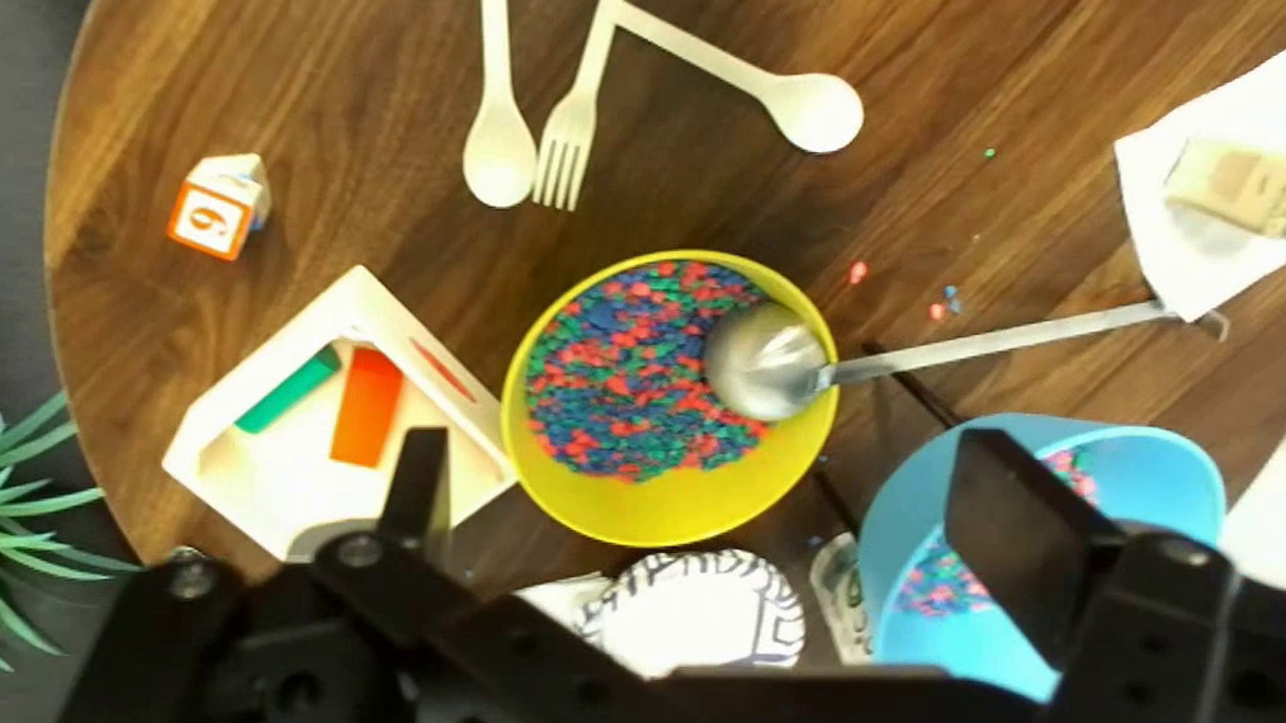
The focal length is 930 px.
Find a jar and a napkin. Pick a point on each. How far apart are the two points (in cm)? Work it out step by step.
Jar: pixel (1240, 185), depth ≈ 47.2 cm
Napkin: pixel (1162, 240), depth ≈ 53.6 cm
Gap across the image ≈ 2.0 cm
Depth gap = 53.6 − 47.2 = 6.4 cm
Straight-line distance = √(gap across the image² + depth gap²) = √(2.0² + 6.4²) = 6.7 cm
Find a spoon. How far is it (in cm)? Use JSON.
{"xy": [811, 113], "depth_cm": 47.6}
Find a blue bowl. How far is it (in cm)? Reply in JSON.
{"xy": [916, 505], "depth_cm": 41.4}
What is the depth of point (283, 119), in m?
0.46
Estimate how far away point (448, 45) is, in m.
0.45
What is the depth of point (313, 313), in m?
0.48
